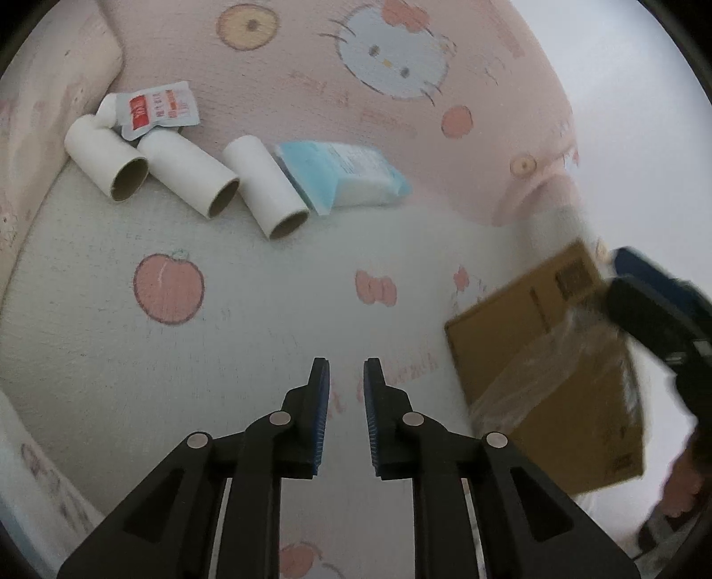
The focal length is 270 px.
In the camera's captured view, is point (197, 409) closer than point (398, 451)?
No

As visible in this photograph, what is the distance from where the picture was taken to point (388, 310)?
27.9 cm

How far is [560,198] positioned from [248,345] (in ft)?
1.910

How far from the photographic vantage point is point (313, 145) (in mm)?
254

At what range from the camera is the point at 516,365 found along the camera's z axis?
231mm

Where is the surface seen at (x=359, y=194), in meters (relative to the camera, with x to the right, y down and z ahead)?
(0.011, -0.115, 0.301)

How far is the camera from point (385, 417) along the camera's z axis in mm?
84

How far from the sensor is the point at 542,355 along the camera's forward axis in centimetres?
20.9

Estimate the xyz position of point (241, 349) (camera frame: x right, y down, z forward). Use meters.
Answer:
(-0.076, 0.038, 0.178)

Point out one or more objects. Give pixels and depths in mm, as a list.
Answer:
- box [548, 379]: 200 mm

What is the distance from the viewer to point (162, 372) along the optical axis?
139 millimetres

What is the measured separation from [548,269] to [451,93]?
32.0cm

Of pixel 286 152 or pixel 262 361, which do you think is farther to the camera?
pixel 286 152

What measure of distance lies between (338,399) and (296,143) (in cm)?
25.0

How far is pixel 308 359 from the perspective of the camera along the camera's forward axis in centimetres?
20.5

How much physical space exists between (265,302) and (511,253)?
52.2 cm

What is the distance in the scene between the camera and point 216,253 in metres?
0.198

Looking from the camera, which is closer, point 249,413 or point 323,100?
point 249,413
